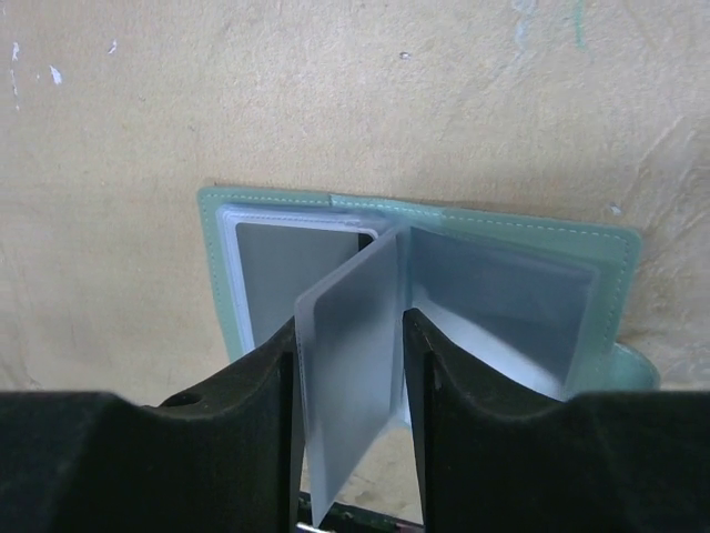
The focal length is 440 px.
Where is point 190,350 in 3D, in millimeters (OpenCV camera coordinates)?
(-92, 42, 233)

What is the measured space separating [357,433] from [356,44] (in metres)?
0.13

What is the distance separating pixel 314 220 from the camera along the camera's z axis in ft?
0.51

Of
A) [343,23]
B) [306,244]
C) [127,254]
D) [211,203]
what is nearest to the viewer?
[343,23]

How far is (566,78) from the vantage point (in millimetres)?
122

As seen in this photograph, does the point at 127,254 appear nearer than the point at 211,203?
No

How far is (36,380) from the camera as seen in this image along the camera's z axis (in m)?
0.31

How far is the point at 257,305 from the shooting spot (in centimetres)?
17.8

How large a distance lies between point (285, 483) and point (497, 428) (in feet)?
0.21

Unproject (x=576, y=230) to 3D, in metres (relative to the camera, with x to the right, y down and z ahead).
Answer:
(0.068, -0.013, 0.138)

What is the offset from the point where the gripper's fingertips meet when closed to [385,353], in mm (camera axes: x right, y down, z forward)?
(10, 15, 15)

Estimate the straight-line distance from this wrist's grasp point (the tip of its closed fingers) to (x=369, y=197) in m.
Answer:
0.04

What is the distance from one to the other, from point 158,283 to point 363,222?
125 mm

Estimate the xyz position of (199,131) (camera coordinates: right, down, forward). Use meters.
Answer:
(-0.064, -0.055, 0.171)

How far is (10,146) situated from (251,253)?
14.9 cm

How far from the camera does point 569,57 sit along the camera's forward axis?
0.12 metres

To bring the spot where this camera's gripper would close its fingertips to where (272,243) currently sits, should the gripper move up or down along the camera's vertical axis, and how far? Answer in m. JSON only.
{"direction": "up", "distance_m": 0.027}

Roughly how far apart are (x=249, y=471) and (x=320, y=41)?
0.13 m

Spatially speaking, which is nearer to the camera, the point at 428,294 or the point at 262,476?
the point at 262,476

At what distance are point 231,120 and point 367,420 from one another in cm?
12.4

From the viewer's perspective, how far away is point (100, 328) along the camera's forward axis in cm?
25.3

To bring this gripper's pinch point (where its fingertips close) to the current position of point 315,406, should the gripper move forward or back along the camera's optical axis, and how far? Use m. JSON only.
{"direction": "back", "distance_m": 0.023}

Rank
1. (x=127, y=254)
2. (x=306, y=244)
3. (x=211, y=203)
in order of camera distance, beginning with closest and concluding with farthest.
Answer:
(x=306, y=244), (x=211, y=203), (x=127, y=254)

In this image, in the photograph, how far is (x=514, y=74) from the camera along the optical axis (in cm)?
12.6

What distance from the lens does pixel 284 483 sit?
0.09 metres

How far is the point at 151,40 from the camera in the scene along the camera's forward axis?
0.526 ft

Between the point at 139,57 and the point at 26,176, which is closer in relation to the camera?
the point at 139,57
